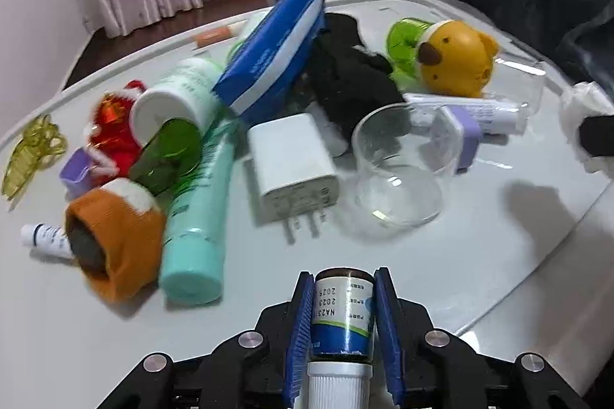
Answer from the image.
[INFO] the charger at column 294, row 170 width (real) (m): 0.04
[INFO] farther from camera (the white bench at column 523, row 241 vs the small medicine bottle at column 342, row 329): white bench
